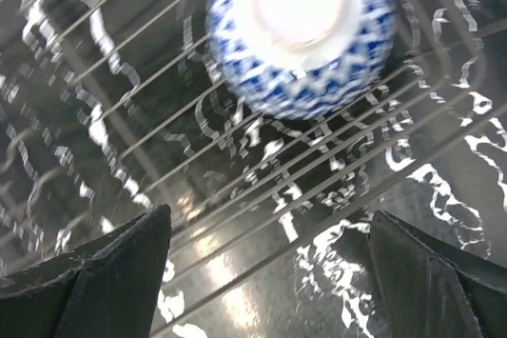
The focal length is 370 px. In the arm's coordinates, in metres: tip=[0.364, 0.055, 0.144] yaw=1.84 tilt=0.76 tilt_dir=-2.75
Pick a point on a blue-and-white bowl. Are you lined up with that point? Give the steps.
Blue-and-white bowl: pixel (302, 6)
Spot straight below the gripper: (289, 175)
Offset right in the image: about 0.012 m
Offset up in the image: about 0.095 m
Image right, in the arm's axes = (cos(yaw), sin(yaw)) = (cos(1.84), sin(1.84)) = (-0.266, 0.964)
Image up, in the arm's axes = (-sin(yaw), cos(yaw)) = (-0.964, -0.266)
Move = offset right * image right + offset up * image up = 0.012 * (-0.266, 0.964) + 0.095 * (-0.964, -0.266) = (-0.095, -0.014) m
Target = tip + move = (0.364, 0.055) + (-0.095, -0.014) = (0.269, 0.041) m
Distance to move = sqrt((-0.095)^2 + (-0.014)^2) = 0.096 m
Lined up (within 0.02 m)? 0.096 >= 0.02, so no
